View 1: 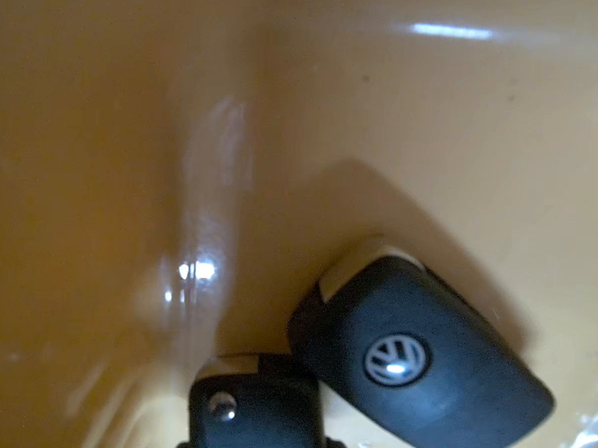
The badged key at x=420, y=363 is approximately three centimetres in width.
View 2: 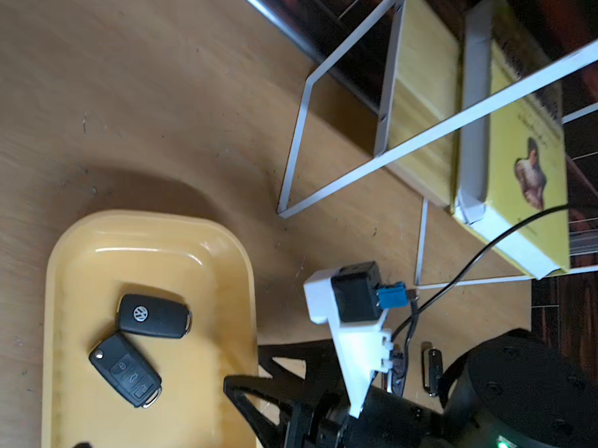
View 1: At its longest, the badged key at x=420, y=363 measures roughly six centimetres.
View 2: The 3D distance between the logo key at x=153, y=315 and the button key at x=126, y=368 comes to five centimetres.
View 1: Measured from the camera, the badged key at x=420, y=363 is eight centimetres away.
